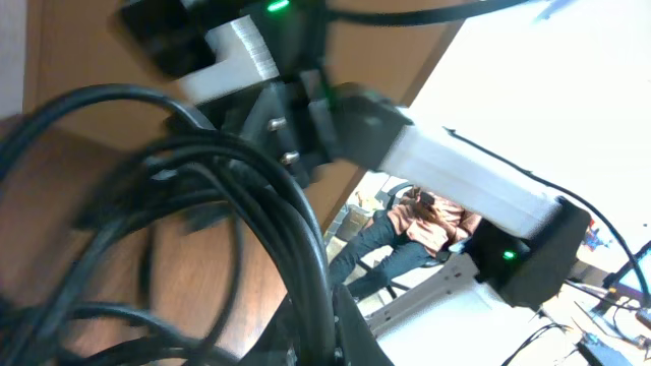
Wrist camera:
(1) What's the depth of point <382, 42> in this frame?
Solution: 76.4 cm
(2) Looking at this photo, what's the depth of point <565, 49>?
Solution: 223.2 cm
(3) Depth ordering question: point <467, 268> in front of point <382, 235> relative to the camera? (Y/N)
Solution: Y
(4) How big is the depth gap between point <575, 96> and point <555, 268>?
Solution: 204.4 cm
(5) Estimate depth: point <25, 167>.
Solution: 66.3 cm
